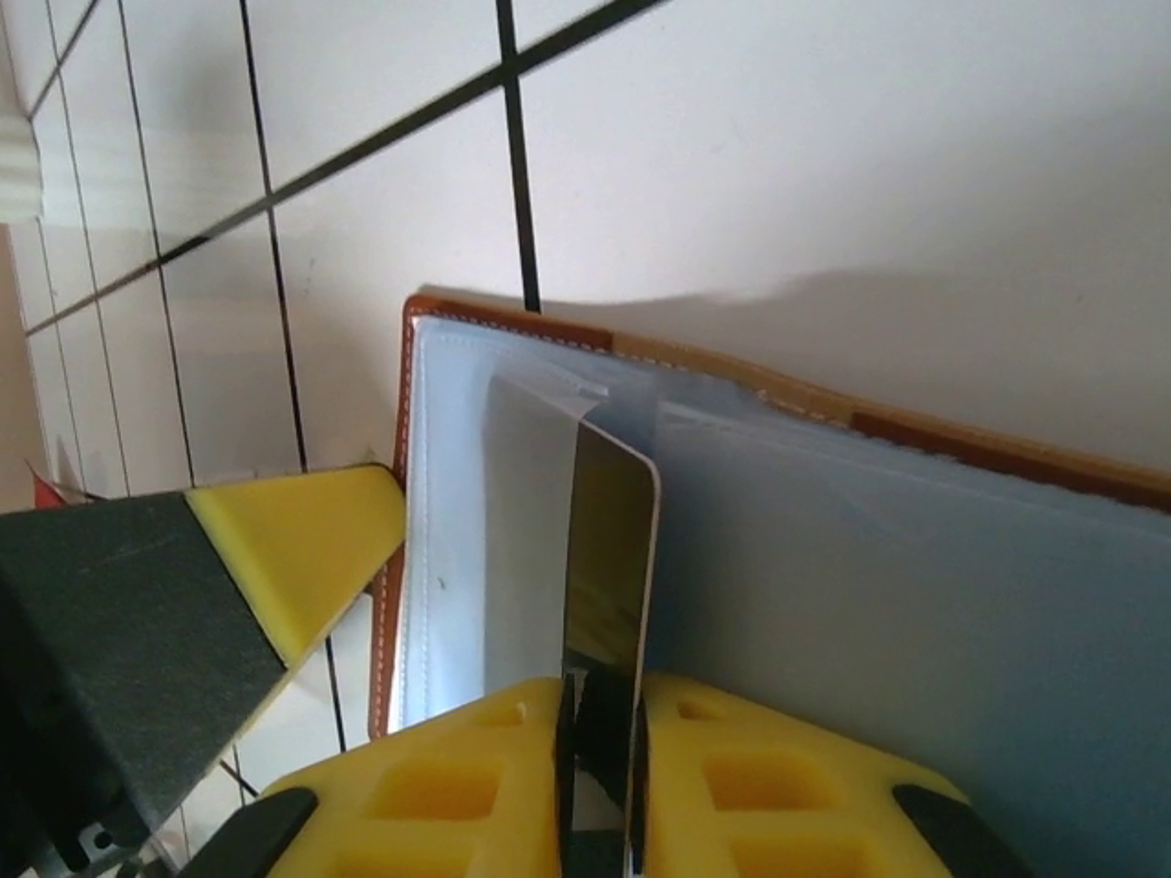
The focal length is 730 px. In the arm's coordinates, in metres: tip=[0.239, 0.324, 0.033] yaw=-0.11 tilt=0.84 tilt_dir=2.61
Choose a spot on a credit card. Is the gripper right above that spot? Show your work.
Credit card: pixel (613, 586)
Where the gripper would land: (601, 713)
Gap right in the image ≈ 0.001 m
Gap up in the image ≈ 0.017 m
Image right, in the arm's axes = (cos(yaw), sin(yaw)) = (cos(-0.11), sin(-0.11)) = (0.994, -0.110)
Image up, in the arm's axes = (-sin(yaw), cos(yaw)) = (0.110, 0.994)
Move = gap right · image right + gap up · image up = 0.001 · (0.994, -0.110) + 0.017 · (0.110, 0.994) = (0.003, 0.017) m
New position = tip + move = (0.239, 0.324) + (0.003, 0.017) = (0.242, 0.341) m
Distance to move = √(0.003² + 0.017²) = 0.017 m
Lined up (within 0.02 m)? 0.017 < 0.02, so yes
